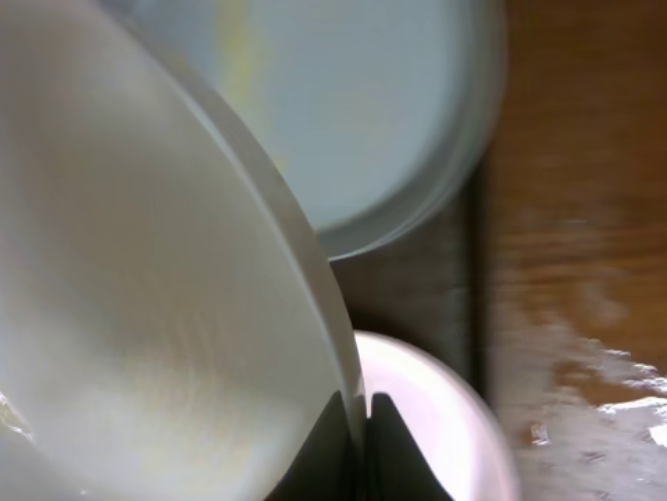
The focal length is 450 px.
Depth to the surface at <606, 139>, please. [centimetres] 23.0 centimetres
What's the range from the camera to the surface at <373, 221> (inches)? 9.8 inches
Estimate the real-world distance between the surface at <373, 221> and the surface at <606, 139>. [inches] 5.2 inches
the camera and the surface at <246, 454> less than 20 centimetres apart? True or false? true
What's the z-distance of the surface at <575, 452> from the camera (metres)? 0.251 metres
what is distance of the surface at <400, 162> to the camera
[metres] 0.240 metres
